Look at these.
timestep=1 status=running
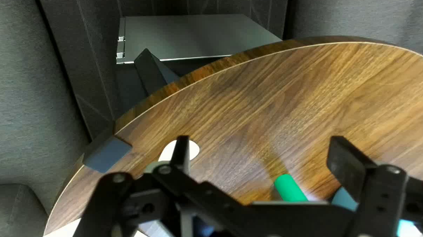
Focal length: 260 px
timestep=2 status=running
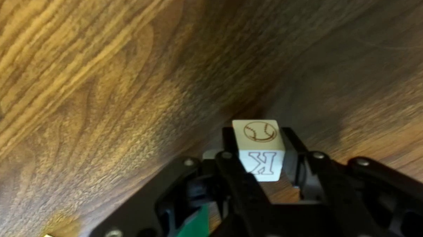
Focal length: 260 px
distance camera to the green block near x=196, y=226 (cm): 20.4
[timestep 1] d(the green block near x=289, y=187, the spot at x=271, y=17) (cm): 98.0
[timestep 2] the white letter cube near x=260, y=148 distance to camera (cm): 15.1
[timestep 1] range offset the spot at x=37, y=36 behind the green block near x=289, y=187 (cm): 43.8
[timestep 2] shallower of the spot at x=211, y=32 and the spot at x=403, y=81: spot at x=211, y=32
